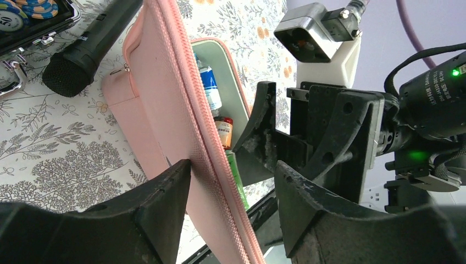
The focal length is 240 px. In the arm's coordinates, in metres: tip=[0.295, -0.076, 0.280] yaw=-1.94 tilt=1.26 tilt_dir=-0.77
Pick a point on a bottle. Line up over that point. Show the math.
Bottle: pixel (211, 89)
Spot straight below the gripper: (79, 171)
Error right in the picture: about 0.203 m
Error up in the picture: about 0.171 m
Picture right, in the arm's axes = (cos(yaw), sin(yaw)) = (cos(-1.94), sin(-1.94)) = (-0.361, -0.933)
Picture up, in the arm's axes = (-sin(yaw), cos(yaw)) = (0.933, -0.361)
Move = error right * picture right + error up * picture up = 0.203 * (-0.361, -0.933) + 0.171 * (0.933, -0.361) = (0.086, -0.251) m
Goal = tip + move = (0.295, -0.076) + (0.086, -0.251) = (0.381, -0.327) m
Distance to move = sqrt(0.086^2 + (-0.251)^2) = 0.265 m
Lined up to begin with (within 0.02 m)? 0.265 >= 0.02, so no
